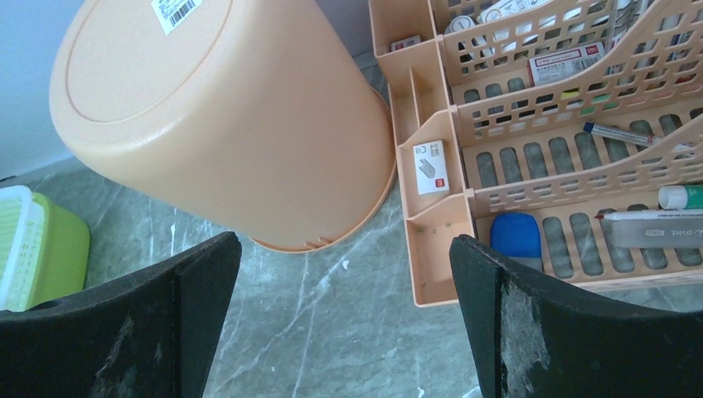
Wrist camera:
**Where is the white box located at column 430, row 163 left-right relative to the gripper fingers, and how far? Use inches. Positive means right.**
3.1

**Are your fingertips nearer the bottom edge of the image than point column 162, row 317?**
no

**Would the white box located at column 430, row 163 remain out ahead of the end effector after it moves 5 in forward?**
yes

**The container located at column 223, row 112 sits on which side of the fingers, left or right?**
left

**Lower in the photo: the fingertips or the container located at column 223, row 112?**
the fingertips

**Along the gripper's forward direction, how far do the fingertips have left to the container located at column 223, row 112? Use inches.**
3.6

